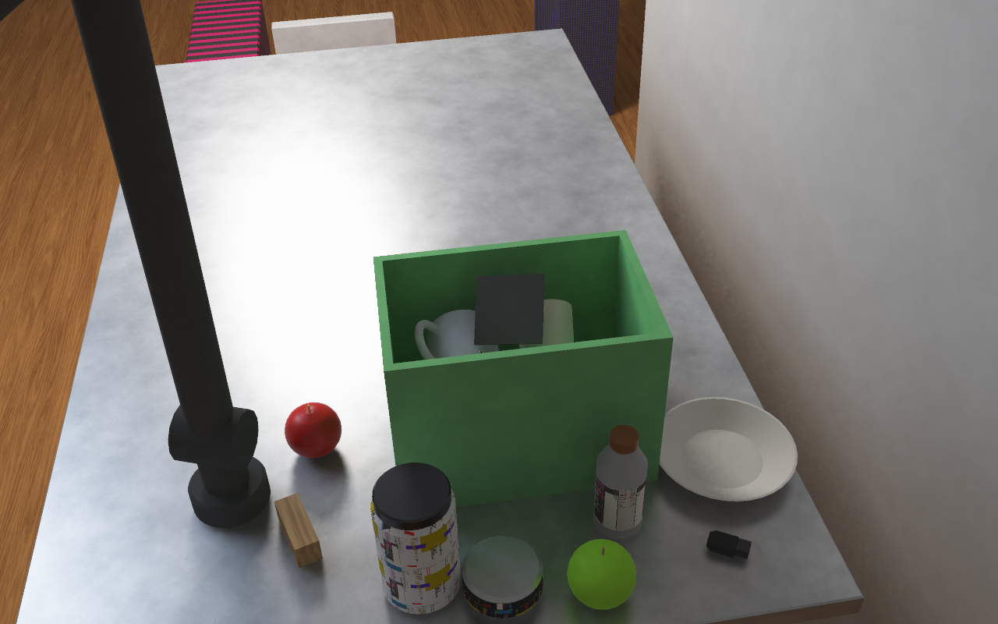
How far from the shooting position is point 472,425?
1087 mm

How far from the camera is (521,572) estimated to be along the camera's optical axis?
1.050 meters

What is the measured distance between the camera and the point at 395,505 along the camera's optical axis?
977 mm

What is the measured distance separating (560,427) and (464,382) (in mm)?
132

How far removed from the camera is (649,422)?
112.6 centimetres

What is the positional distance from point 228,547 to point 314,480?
0.127m

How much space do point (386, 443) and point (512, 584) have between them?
28.3 centimetres

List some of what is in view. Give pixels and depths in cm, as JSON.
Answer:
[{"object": "jar", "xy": [416, 537], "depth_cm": 97.1}, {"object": "bottle", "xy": [620, 485], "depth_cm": 106.9}]

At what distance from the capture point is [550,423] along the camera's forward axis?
110.4 cm

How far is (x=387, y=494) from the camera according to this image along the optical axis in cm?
98.8

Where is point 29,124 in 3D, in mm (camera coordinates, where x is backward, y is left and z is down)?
(-3726, 1724, -688)

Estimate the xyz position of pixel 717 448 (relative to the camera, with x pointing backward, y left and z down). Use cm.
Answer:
(-122.1, -26.3, 16.5)

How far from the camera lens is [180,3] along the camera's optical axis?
4.590 m

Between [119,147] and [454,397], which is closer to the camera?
[119,147]

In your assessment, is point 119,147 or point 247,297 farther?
point 247,297

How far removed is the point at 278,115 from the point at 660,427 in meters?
1.101

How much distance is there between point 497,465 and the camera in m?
1.132

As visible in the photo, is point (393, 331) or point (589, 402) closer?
point (589, 402)
